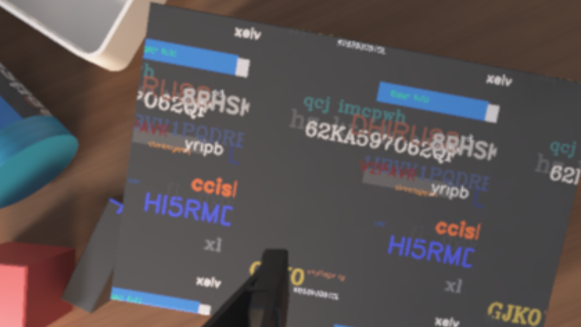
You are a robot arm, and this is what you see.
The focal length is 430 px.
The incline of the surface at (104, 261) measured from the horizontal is 0°.
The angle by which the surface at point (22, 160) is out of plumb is 1°.
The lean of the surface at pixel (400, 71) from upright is 90°.
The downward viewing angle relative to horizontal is 88°.
